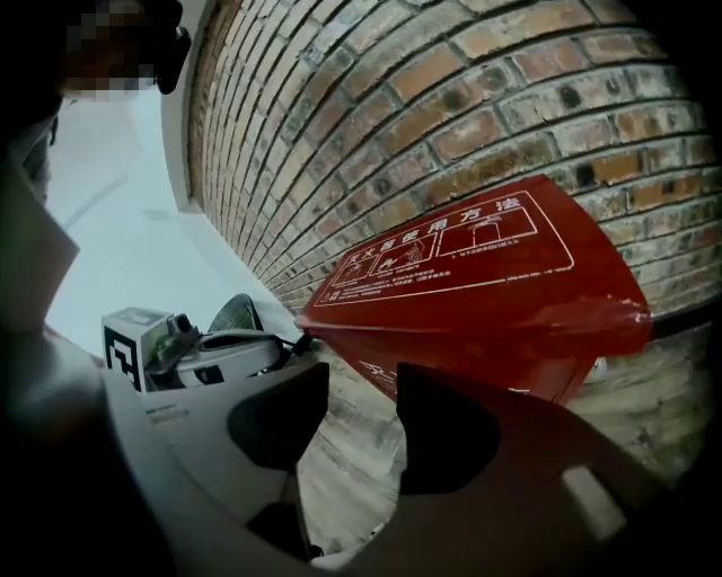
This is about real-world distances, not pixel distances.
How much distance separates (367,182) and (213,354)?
0.364 metres

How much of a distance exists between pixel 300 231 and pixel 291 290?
485mm

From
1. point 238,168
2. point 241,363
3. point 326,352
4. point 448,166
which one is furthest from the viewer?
point 326,352

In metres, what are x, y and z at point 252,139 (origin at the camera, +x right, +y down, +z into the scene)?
(-0.313, -0.412, 0.354)

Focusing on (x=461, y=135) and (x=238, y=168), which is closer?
(x=461, y=135)

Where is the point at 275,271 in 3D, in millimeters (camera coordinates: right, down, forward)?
(-453, -57, 852)

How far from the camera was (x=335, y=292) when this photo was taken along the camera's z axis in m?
0.246

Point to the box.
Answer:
[485,304]

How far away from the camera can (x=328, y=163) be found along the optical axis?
0.324m

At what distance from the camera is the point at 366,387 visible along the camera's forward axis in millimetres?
697

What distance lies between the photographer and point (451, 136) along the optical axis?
19.4 centimetres

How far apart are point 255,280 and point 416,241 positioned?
49.80 inches

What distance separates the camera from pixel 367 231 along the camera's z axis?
40.1 centimetres

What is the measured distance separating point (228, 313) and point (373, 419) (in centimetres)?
108.9

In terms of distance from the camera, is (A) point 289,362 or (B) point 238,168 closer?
(B) point 238,168

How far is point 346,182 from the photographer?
0.336m

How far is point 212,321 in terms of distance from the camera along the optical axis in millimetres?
938

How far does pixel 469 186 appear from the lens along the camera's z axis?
230 millimetres
